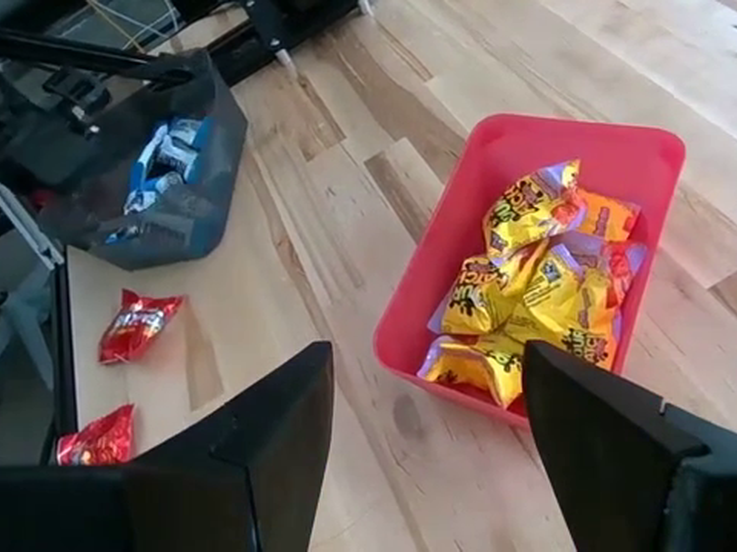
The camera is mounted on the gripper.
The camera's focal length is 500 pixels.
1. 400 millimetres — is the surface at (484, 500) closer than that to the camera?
Yes
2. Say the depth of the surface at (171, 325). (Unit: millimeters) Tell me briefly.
Its depth is about 434 millimetres.
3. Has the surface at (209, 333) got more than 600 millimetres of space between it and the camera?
No
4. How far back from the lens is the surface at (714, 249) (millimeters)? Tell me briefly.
Close to 299 millimetres.
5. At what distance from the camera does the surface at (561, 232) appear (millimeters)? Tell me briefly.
The camera is 305 millimetres from the surface at (561, 232).
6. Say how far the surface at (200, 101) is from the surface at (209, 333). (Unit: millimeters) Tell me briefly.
Straight line: 251 millimetres.
